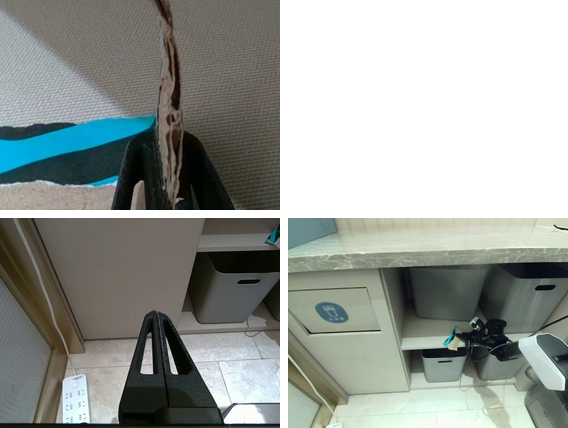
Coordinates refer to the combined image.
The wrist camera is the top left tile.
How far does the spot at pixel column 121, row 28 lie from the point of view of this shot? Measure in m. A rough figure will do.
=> 0.18
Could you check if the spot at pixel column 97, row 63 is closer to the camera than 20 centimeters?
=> yes
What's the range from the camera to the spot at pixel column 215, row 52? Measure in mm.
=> 164
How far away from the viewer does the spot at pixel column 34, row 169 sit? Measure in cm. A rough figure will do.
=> 13
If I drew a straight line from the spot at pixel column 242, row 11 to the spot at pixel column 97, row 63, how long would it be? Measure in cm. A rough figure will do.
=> 6
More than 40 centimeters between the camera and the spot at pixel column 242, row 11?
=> no
